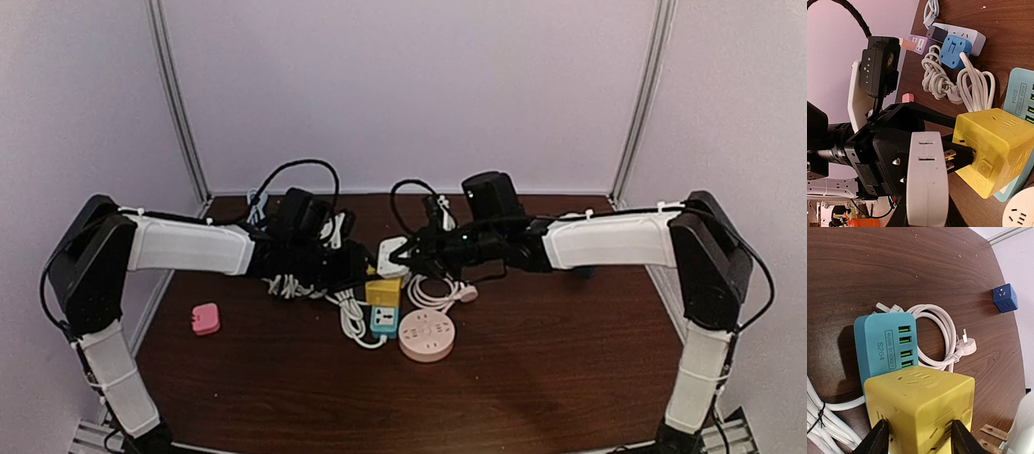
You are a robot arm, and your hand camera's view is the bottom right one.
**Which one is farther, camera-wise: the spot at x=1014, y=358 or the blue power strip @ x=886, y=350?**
the spot at x=1014, y=358

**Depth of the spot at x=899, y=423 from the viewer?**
0.082 metres

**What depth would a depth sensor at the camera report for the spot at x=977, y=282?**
0.377 metres

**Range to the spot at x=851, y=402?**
0.145 metres

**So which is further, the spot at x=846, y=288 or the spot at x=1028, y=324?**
the spot at x=1028, y=324

